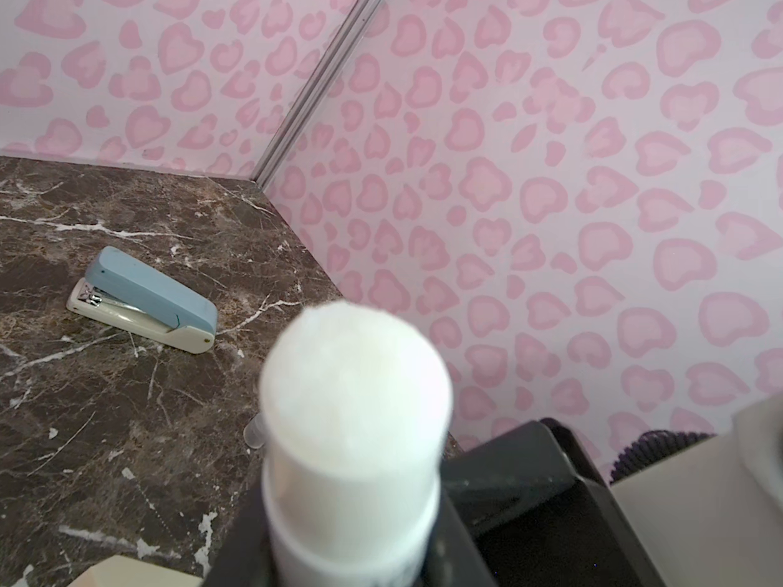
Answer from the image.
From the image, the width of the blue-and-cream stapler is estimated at 2.7in.
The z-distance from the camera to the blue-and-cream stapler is 16.9in.
